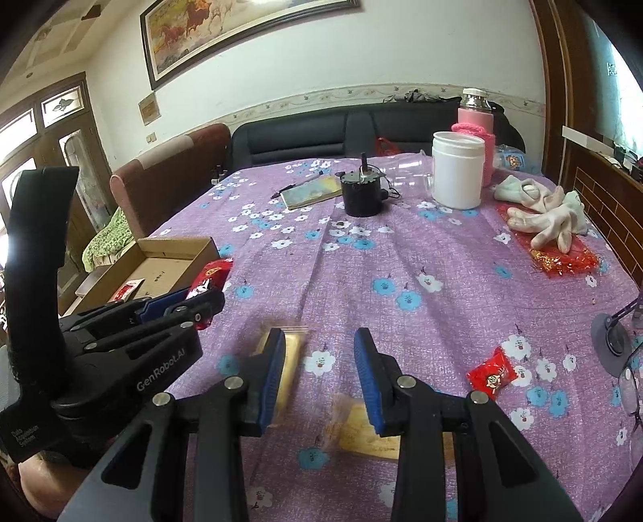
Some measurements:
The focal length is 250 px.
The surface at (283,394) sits 167 mm from the camera.
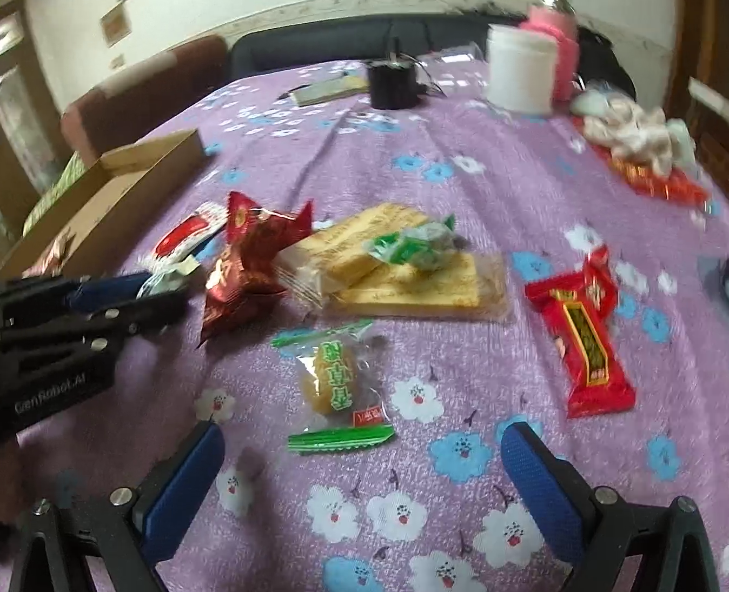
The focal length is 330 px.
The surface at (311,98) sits 390 mm from the camera.
